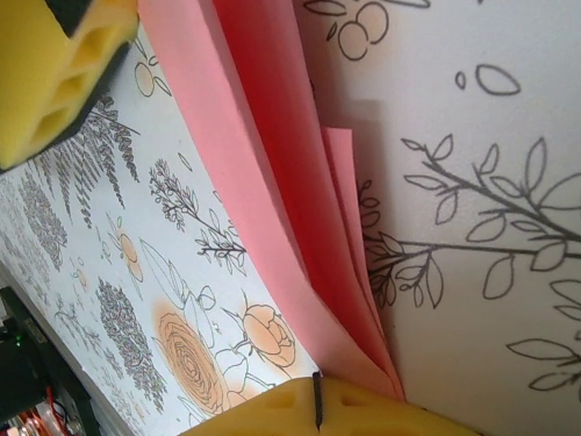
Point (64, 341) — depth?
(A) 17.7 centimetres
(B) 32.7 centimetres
B
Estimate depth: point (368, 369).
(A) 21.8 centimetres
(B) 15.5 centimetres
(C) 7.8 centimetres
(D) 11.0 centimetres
C
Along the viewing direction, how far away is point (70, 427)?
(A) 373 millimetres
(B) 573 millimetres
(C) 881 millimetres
A
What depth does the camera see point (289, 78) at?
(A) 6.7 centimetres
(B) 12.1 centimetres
A
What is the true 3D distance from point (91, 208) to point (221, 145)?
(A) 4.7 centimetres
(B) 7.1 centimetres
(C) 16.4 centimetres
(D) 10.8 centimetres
D
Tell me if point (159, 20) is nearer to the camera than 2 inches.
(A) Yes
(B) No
B
